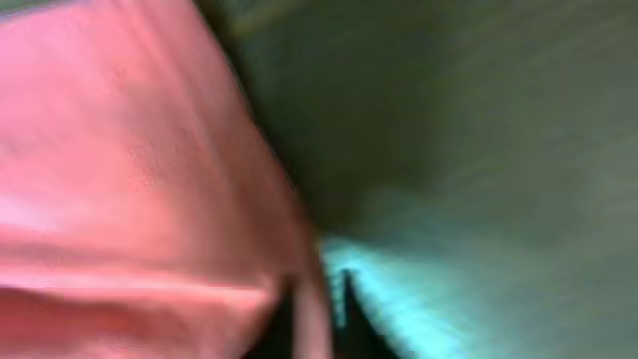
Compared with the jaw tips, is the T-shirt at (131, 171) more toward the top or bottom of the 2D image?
Top.

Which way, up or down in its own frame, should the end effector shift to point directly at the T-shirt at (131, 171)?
up

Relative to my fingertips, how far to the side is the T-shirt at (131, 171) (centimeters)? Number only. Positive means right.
-6.6

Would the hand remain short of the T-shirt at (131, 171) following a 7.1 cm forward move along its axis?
No.

